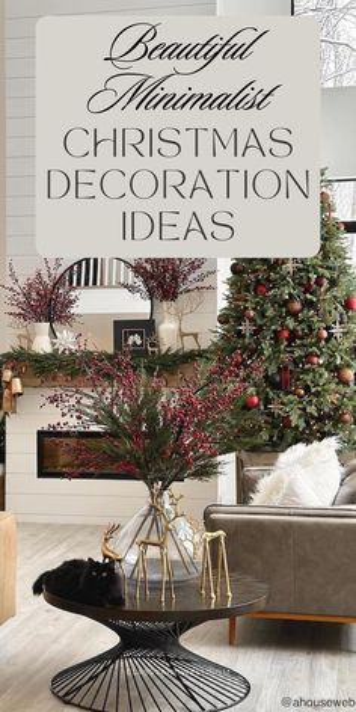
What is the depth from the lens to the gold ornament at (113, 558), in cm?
350.8
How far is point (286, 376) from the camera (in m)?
6.617
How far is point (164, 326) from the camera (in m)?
7.309
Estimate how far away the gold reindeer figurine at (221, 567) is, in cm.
352.9
